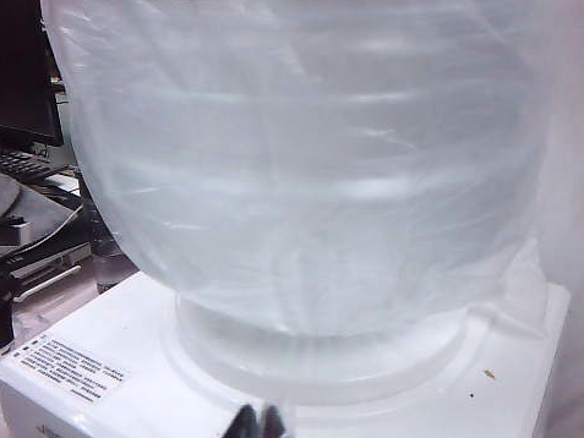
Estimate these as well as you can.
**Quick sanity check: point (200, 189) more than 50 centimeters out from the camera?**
No

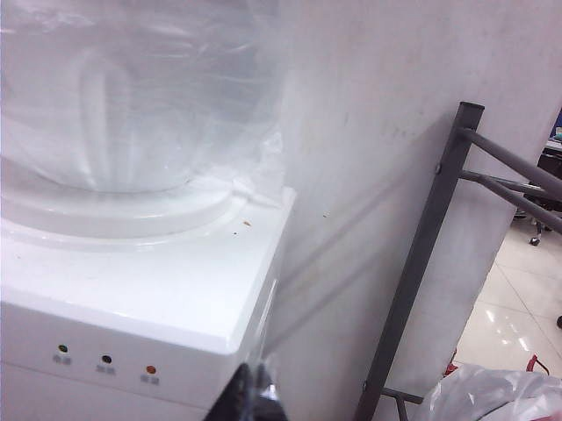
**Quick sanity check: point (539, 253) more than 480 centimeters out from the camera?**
No

